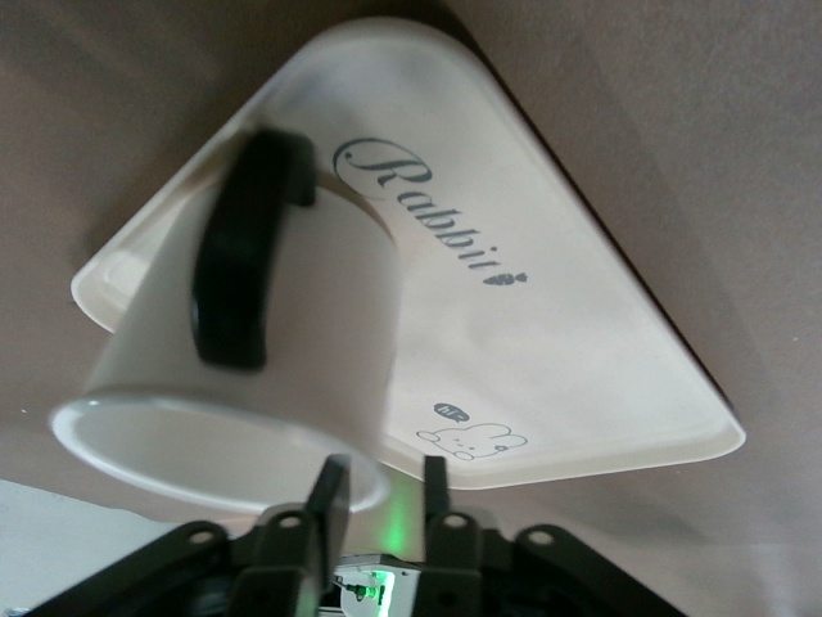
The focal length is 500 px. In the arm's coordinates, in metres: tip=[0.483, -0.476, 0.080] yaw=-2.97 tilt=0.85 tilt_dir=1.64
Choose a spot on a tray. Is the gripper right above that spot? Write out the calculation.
Tray: at (543, 369)
Going straight down, the gripper lands at: (409, 299)
Gap right in the image ≈ 0.066 m
Gap up in the image ≈ -0.050 m
Image right, in the arm's axes = (cos(yaw), sin(yaw)) = (cos(-2.97), sin(-2.97)) = (-0.985, -0.171)
Image up, in the arm's axes = (-sin(yaw), cos(yaw)) = (0.171, -0.985)
Move = gap right × image right + gap up × image up = 0.066 × (-0.985, -0.171) + (-0.050) × (0.171, -0.985) = (-0.074, 0.038) m
Target = tip + move = (0.483, -0.476) + (-0.074, 0.038) = (0.409, -0.438) m
Length of the move = √((-0.074)² + 0.038²) = 0.083 m
Lined up (within 0.02 m)? 0.083 ≥ 0.02, so no
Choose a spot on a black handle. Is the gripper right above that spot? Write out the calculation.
Black handle: at (272, 174)
Going straight down, the gripper lands at: (409, 299)
Gap right in the image ≈ -0.032 m
Gap up in the image ≈ 0.087 m
Image right, in the arm's axes = (cos(yaw), sin(yaw)) = (cos(-2.97), sin(-2.97)) = (-0.985, -0.171)
Image up, in the arm's axes = (-sin(yaw), cos(yaw)) = (0.171, -0.985)
Move = gap right × image right + gap up × image up = -0.032 × (-0.985, -0.171) + 0.087 × (0.171, -0.985) = (0.046, -0.080) m
Target = tip + move = (0.483, -0.476) + (0.046, -0.080) = (0.529, -0.556) m
Length of the move = √(0.046² + (-0.080)²) = 0.092 m
Lined up (within 0.02 m)? 0.092 ≥ 0.02, so no
